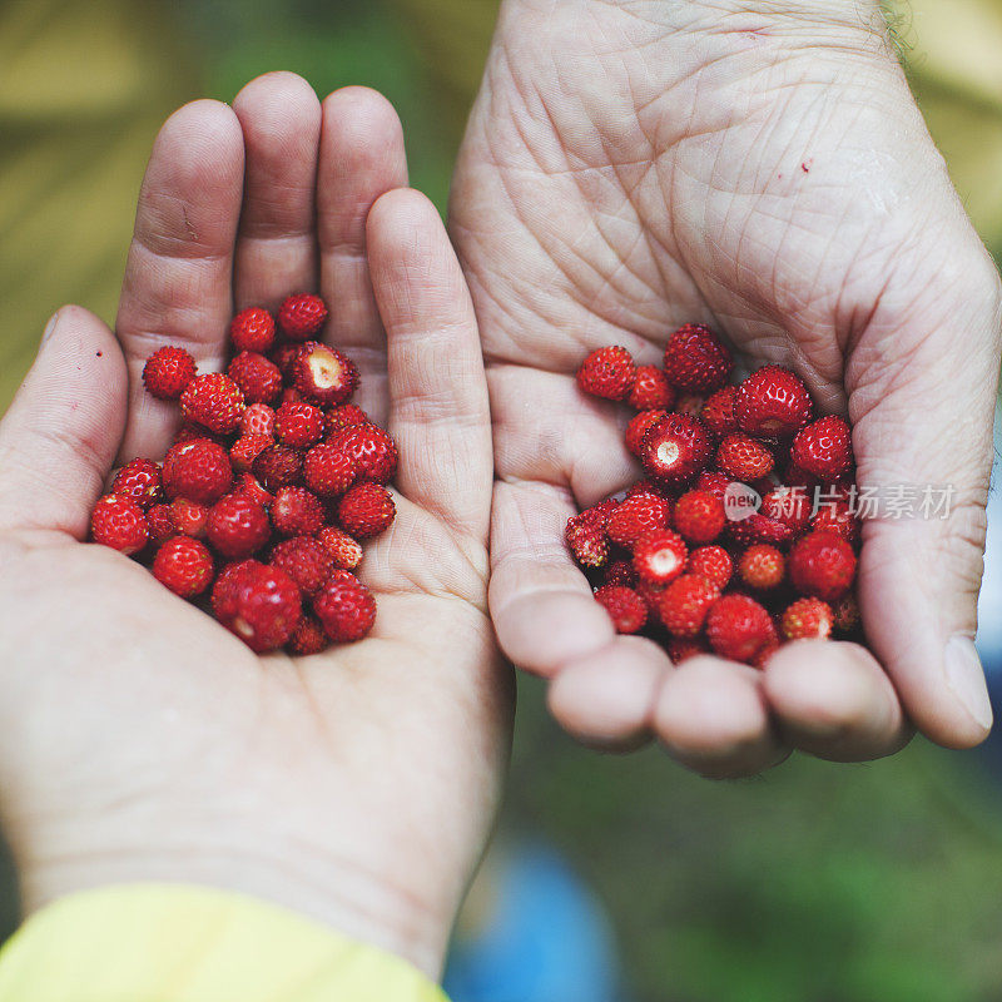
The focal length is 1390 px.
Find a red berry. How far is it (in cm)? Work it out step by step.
Pixel: (772, 403)
Edges: (734, 406), (809, 400)
Span in the image = √((809 − 734)² + (406 − 400)²) = 75 px
True span ≈ 1.6 cm
Distance = focal length × true span / span in the image = 1390 × 1.6 / 75 = 29.7 cm
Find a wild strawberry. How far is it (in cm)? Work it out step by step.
Pixel: (257, 604)
Edges: (223, 571), (289, 638)
Span in the image = √((289 − 223)² + (638 − 571)²) = 94 px
True span ≈ 1.9 cm
Distance = focal length × true span / span in the image = 1390 × 1.9 / 94 = 28.1 cm
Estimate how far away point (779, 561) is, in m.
0.289
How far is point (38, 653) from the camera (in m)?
0.255
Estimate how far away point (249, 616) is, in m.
0.277
